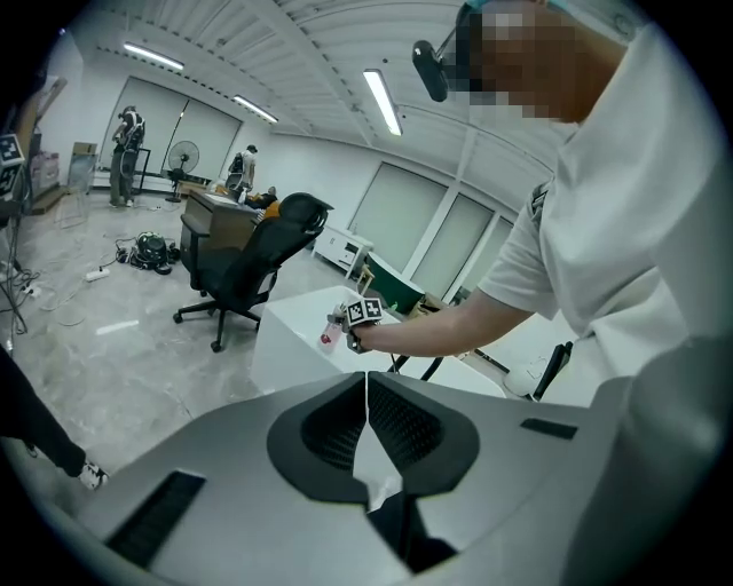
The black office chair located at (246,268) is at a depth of seventy-five centimetres.
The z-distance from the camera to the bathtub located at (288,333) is sixty-seven centimetres.
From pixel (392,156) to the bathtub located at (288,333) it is three hundred ninety-eight centimetres.
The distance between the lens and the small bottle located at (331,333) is fifty-nine centimetres.
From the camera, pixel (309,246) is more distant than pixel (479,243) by ninety-eight centimetres.
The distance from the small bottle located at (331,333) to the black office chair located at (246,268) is fifty-six centimetres.
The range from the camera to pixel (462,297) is three hundred fifteen centimetres.
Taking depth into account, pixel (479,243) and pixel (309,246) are three hundred fifty-six centimetres apart.
